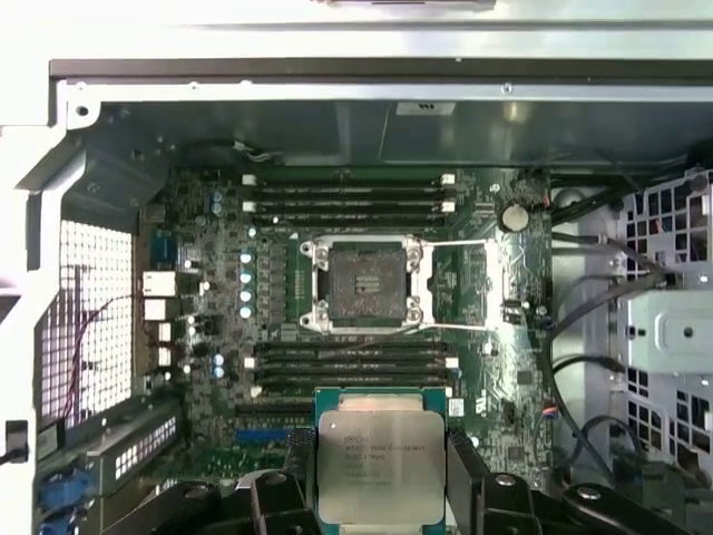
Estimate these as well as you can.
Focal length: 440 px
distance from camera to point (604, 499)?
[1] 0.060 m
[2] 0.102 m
2
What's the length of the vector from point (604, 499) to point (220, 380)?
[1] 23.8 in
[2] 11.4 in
2
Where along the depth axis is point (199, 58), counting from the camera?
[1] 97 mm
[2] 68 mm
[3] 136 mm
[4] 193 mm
4
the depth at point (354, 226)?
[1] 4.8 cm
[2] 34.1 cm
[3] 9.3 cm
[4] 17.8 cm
2
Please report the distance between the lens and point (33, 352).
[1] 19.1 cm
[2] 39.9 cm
1
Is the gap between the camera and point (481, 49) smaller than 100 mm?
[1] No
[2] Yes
1
